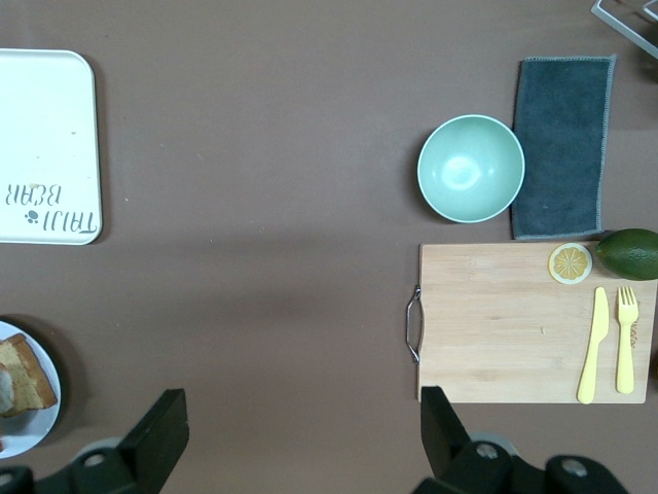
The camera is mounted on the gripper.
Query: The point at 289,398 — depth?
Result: 23.5 in.
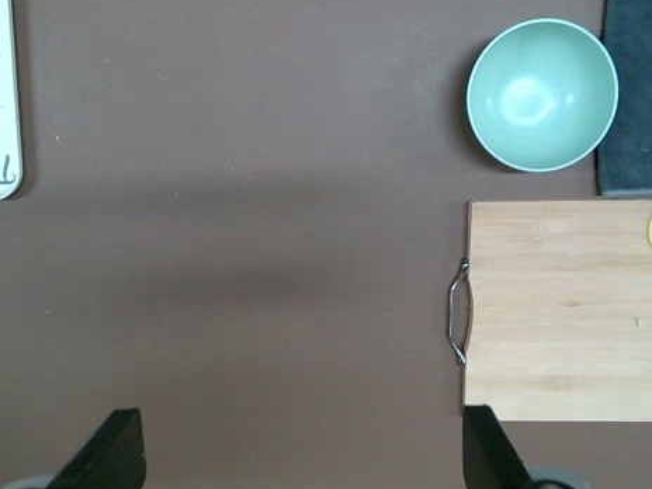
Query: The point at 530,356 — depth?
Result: 22.1 in.
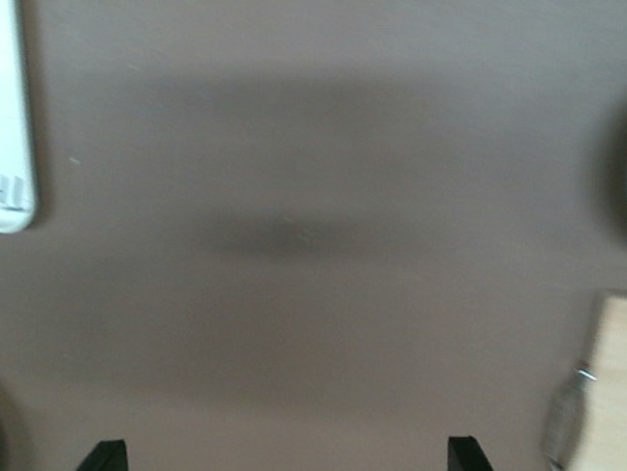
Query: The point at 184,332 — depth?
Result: 18.6 in.
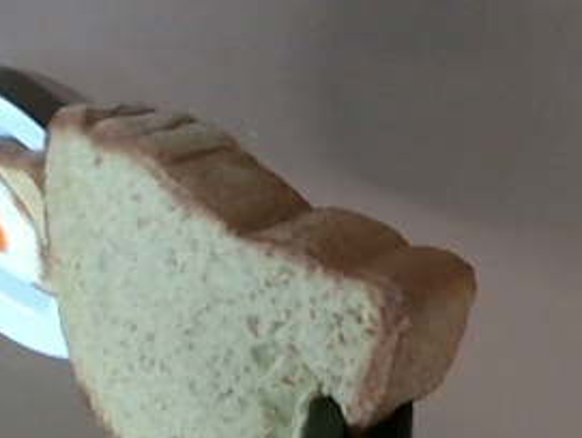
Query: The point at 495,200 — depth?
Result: 15.7 in.
